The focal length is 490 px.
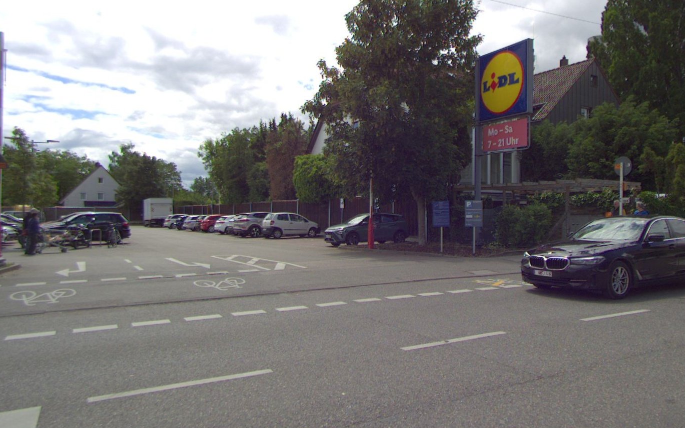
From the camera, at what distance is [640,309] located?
7111 mm

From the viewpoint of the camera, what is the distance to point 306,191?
33.2 metres

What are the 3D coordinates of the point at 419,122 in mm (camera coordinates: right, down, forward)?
(2878, -3281, 18048)

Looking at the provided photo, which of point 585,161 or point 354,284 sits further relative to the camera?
point 585,161

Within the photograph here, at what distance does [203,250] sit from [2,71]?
852cm

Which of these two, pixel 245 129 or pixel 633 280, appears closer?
pixel 633 280

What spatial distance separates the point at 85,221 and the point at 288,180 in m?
17.6

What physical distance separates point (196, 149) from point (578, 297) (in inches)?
1955

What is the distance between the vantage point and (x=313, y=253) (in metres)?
16.6

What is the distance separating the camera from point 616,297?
8.29 meters

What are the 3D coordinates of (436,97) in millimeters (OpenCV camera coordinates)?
(3684, -4397, 18997)

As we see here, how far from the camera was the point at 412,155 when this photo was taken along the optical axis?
18.4m

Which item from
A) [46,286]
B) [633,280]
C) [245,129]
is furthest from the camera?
[245,129]

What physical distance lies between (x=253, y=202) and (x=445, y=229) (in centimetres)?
2544

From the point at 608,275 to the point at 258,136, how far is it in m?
40.1

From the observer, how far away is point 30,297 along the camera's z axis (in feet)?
28.9

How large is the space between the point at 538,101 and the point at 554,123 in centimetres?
420

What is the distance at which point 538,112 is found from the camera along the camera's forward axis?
101ft

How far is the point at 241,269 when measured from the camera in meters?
12.3

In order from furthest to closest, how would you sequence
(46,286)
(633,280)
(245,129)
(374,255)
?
(245,129) > (374,255) > (46,286) > (633,280)

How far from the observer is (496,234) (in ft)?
64.8

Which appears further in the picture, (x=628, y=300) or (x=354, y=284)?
(x=354, y=284)

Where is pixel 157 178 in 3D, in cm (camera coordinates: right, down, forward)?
(-2845, -527, 7736)
